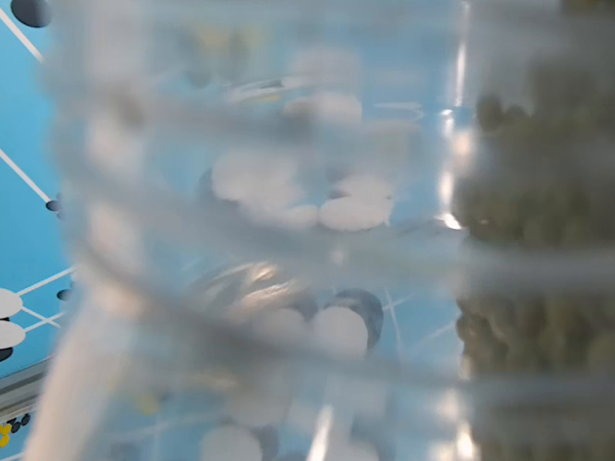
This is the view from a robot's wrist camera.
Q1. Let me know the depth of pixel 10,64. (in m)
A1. 0.414m, roughly.

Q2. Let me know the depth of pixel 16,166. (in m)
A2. 0.489m, roughly.

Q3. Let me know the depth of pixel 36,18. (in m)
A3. 0.389m, roughly.

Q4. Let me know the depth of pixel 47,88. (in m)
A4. 0.373m, roughly.

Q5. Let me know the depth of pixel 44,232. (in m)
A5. 0.553m, roughly.

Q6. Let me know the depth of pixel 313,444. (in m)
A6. 0.203m, roughly.

